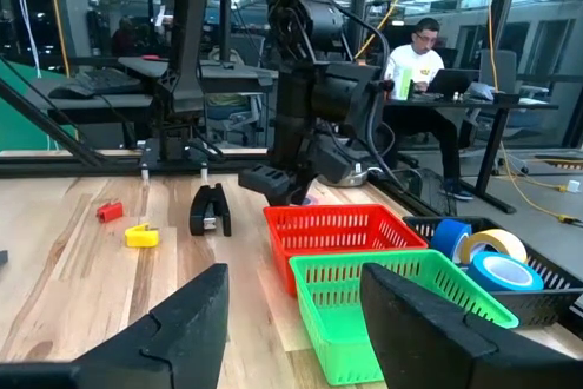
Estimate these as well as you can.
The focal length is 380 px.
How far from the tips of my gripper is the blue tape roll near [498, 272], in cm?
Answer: ~32.2 centimetres.
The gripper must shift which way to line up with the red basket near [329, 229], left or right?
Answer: Right.
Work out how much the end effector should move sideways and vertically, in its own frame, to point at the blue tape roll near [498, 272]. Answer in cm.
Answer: 20.8 centimetres right, 12.0 centimetres down.
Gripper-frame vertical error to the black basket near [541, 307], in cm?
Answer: 13.8 centimetres down.
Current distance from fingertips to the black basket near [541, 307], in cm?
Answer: ~32.9 centimetres.
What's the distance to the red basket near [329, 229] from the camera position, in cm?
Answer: ~47.4 centimetres.
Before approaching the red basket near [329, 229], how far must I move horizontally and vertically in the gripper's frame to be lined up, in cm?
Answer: 7.1 centimetres right, 13.0 centimetres down.
